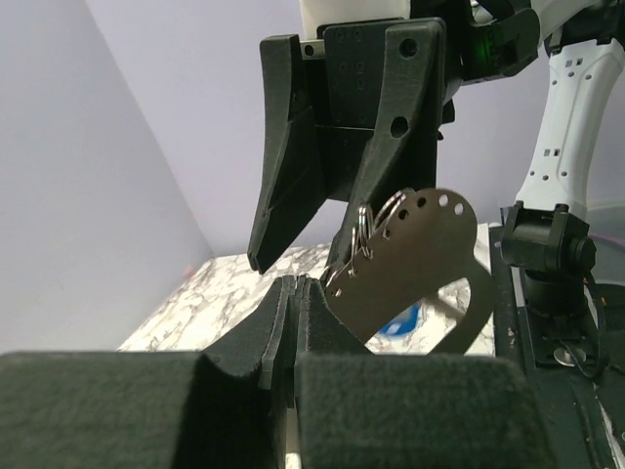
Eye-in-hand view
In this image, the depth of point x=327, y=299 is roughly 16.2 cm.
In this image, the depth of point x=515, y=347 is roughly 46.9 cm.
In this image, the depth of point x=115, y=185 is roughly 83.0 cm.
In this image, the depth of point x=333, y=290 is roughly 16.3 cm.
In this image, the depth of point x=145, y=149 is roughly 90.8 cm.
